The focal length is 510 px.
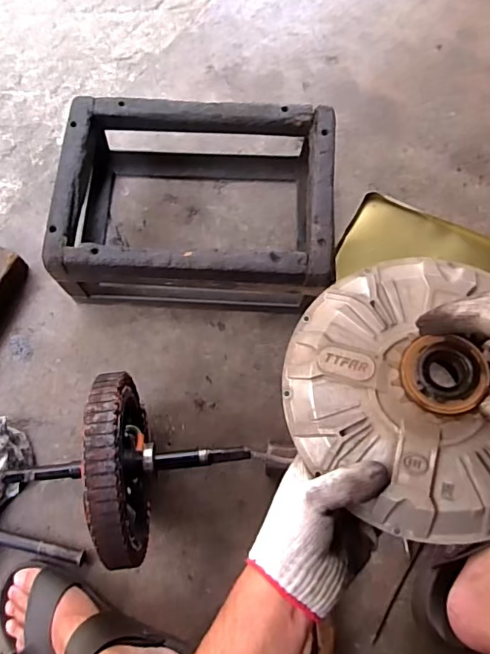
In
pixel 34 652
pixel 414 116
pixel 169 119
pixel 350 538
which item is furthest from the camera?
pixel 414 116

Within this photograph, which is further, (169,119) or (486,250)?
(486,250)

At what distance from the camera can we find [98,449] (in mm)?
471

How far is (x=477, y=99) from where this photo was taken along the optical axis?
0.870 metres

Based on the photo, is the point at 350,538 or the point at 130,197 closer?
the point at 350,538

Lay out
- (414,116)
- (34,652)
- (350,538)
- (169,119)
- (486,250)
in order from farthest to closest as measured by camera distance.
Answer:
(414,116)
(486,250)
(169,119)
(34,652)
(350,538)

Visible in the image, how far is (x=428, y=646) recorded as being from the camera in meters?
0.625

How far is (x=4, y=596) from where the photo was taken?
1.966 ft

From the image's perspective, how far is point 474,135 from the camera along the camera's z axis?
0.849m

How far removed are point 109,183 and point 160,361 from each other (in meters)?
0.307

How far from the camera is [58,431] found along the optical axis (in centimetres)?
67.8

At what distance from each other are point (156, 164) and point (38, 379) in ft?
1.263

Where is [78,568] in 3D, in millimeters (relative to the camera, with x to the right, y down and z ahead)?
(-210, 295, 629)

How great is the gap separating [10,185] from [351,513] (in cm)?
73.2

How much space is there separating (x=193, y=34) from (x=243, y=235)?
1.420 feet

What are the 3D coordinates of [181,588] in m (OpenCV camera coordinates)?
(-0.081, 0.315, 0.632)

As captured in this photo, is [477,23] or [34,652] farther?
[477,23]

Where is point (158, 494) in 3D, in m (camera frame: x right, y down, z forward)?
(-0.115, 0.211, 0.654)

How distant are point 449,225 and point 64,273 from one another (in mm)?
568

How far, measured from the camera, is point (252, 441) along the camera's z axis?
0.692 m

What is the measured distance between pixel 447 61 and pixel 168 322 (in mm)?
673

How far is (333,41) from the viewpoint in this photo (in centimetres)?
90.2

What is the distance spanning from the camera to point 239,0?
92.6cm
